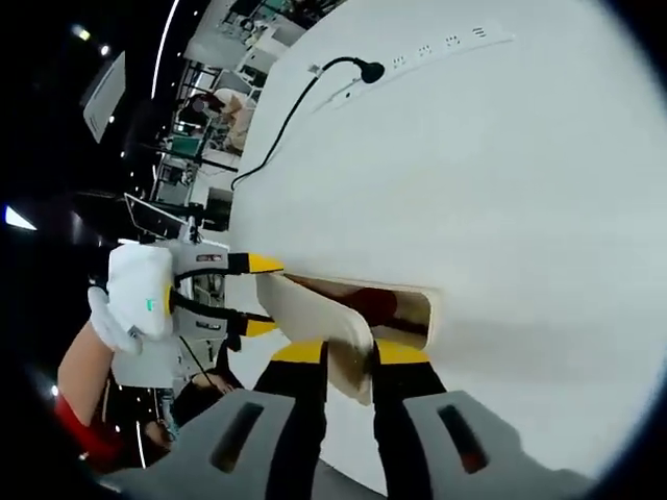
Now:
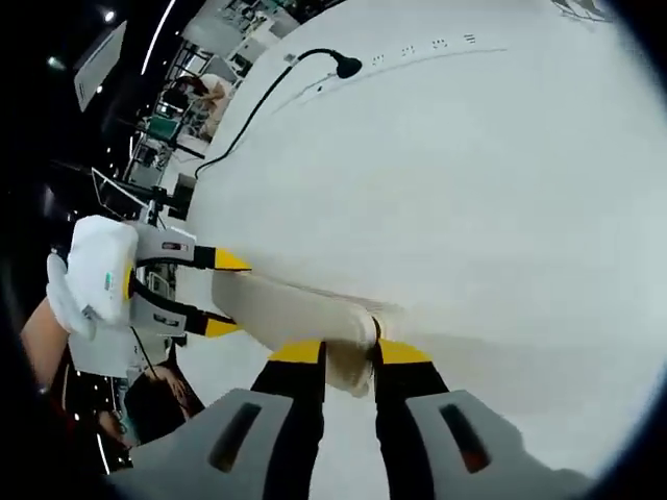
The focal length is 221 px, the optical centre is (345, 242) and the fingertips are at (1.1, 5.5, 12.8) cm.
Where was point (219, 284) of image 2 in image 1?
[261, 286]
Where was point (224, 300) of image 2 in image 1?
[265, 300]
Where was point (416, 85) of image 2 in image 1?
[438, 85]
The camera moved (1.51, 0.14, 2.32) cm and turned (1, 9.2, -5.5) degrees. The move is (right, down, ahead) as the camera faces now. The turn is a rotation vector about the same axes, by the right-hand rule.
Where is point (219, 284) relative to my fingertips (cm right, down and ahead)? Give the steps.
In image 1: (261, 286)
Lens distortion: too large to triangulate
Depth by eye ≈ 23.7 cm
Right of the camera ≈ -15.5 cm
Down from the camera ≈ 5.2 cm
From the fingertips = (right, down, depth) - fingertips = (-15.5, 5.2, 23.7) - (1.1, 5.5, 12.8) = (-16.6, -0.3, 10.9) cm
Between the fingers? no
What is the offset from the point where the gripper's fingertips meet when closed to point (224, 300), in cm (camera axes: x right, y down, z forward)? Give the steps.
In image 1: (265, 300)
Lens distortion: too large to triangulate
Depth by eye ≈ 22.3 cm
Right of the camera ≈ -14.1 cm
Down from the camera ≈ 6.7 cm
From the fingertips = (right, down, depth) - fingertips = (-14.1, 6.7, 22.3) - (1.1, 5.5, 12.8) = (-15.2, 1.2, 9.5) cm
Between the fingers? no
